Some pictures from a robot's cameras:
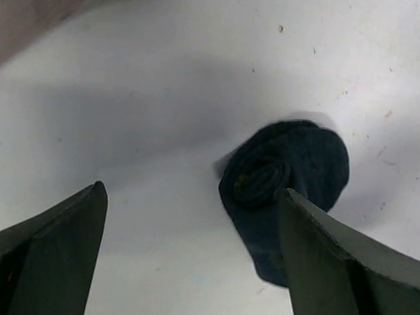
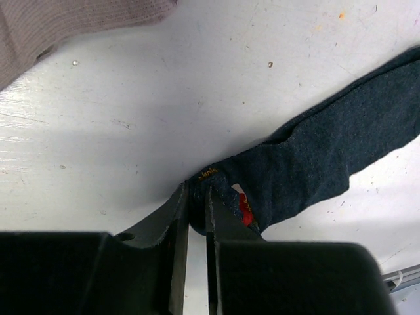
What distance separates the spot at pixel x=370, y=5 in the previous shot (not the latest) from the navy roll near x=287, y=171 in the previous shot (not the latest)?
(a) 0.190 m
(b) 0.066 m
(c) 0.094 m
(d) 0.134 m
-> (c)
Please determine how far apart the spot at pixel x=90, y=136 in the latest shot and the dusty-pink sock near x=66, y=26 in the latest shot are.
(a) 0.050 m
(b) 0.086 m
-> (a)
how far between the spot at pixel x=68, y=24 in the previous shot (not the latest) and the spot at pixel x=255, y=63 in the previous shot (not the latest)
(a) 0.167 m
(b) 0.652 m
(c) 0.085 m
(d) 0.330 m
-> (c)
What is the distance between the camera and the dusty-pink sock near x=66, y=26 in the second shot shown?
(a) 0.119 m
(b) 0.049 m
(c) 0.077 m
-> (c)
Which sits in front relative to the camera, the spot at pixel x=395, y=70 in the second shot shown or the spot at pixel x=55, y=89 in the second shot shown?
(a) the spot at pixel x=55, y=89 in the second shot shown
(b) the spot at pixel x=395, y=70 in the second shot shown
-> (a)
